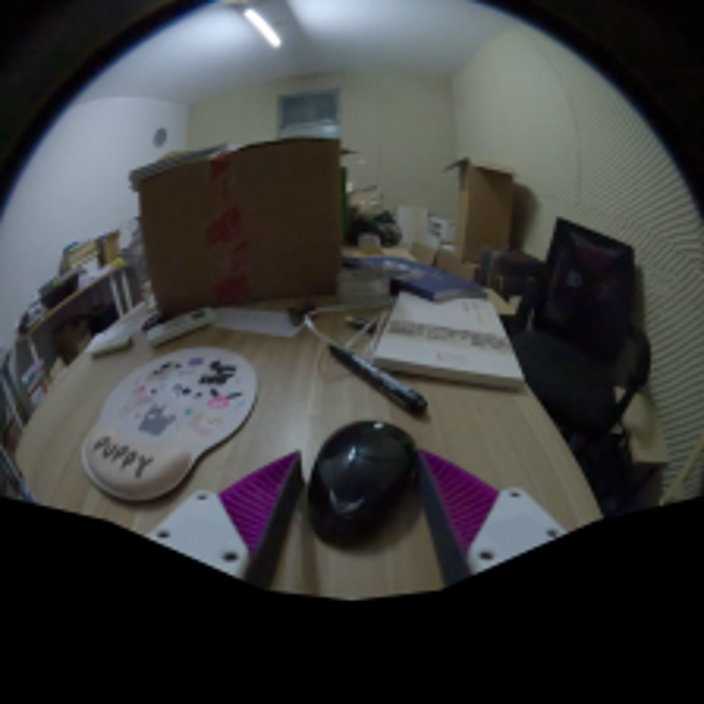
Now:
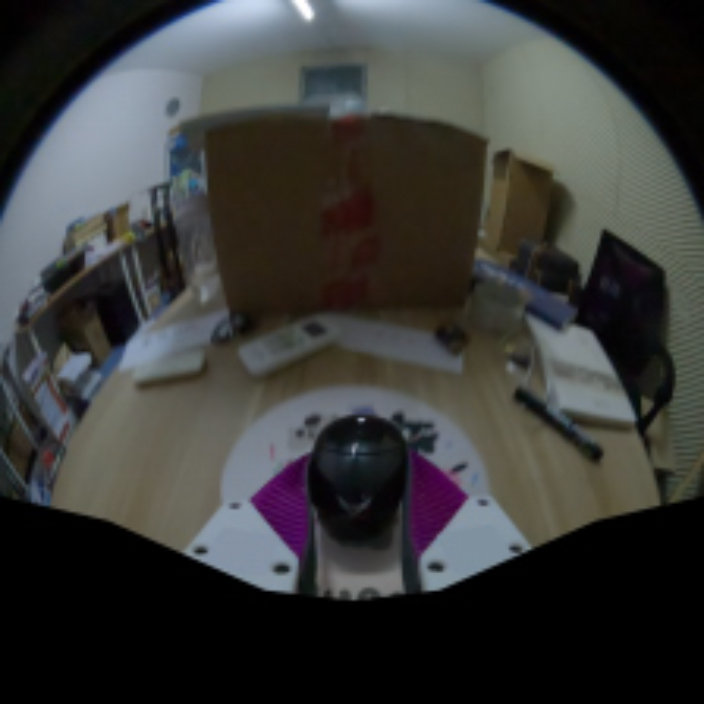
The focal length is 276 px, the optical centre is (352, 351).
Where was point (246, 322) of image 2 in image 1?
[164, 315]
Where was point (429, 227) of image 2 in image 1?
[288, 227]
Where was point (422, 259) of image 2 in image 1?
[288, 254]
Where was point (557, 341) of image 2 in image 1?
[423, 308]
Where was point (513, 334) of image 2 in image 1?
[375, 309]
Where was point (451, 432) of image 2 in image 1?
[246, 373]
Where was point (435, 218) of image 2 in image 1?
[293, 218]
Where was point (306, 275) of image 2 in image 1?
[203, 277]
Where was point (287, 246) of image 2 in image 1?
[188, 257]
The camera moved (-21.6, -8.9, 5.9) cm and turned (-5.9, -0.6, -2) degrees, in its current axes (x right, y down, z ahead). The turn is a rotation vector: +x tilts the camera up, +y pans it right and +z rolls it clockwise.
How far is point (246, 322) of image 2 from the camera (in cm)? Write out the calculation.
In image 1: (164, 315)
Lens distortion: too large to triangulate
Estimated depth ≈ 39.7 cm
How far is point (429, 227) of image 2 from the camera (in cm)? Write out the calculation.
In image 1: (288, 227)
Lens distortion: too large to triangulate
Estimated depth ≈ 37.0 cm
